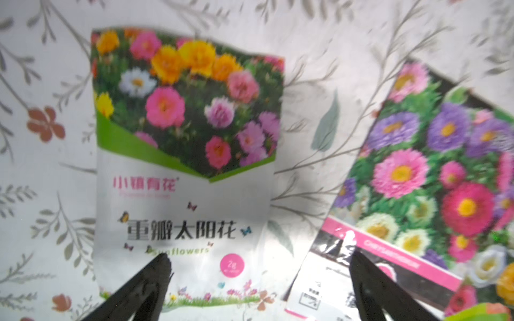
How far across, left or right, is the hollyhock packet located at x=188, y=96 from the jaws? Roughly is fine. My estimate is 4 cm left.
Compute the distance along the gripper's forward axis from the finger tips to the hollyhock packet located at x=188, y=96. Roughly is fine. Still 4 cm.
